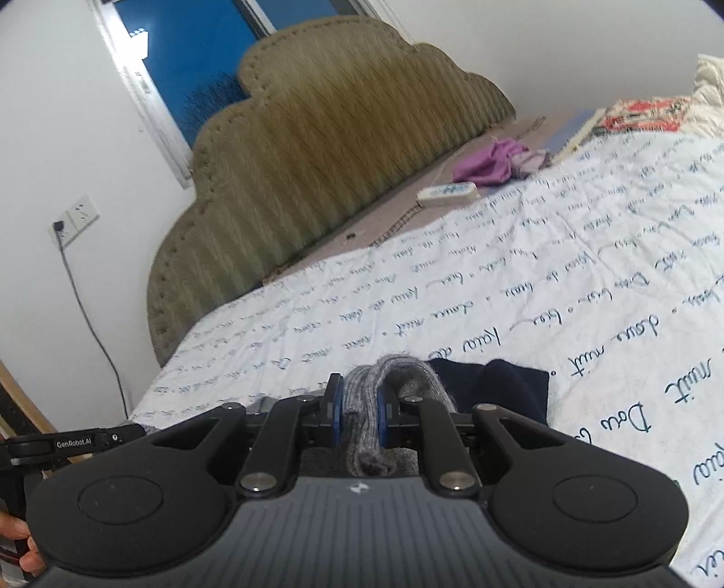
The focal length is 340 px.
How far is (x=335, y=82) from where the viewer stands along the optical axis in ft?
3.554

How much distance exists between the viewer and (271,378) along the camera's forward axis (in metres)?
0.440

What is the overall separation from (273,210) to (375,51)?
2.847 ft

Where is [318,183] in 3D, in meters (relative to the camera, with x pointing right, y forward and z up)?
(-0.144, 1.107, 0.413)

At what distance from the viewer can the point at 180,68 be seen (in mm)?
878

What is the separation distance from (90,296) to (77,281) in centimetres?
6.7

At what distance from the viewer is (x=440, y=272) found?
45.2 centimetres

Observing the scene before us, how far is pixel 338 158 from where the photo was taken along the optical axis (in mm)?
1133

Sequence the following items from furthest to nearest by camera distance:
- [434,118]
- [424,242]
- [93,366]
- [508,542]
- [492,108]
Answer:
[492,108]
[434,118]
[93,366]
[424,242]
[508,542]

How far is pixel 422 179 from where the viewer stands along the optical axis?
123.6 centimetres

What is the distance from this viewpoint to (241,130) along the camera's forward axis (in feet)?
3.092

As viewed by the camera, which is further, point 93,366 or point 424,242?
point 93,366

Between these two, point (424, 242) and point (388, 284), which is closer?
point (388, 284)

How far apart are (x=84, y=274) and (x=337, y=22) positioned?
1352 millimetres

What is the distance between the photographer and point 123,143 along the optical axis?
2.636 ft

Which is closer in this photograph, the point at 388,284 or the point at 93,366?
the point at 388,284

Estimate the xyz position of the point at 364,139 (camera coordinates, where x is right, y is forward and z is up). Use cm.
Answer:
(1.8, 118.2, 62.3)

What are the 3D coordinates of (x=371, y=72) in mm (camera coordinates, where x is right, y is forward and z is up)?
(48, 1159, 954)

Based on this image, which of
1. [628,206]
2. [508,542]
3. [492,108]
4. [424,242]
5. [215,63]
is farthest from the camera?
[492,108]

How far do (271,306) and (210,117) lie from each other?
0.790 meters

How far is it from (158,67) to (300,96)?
56.4 centimetres

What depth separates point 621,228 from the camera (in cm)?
31.7

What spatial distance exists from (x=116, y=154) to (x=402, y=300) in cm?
102.3
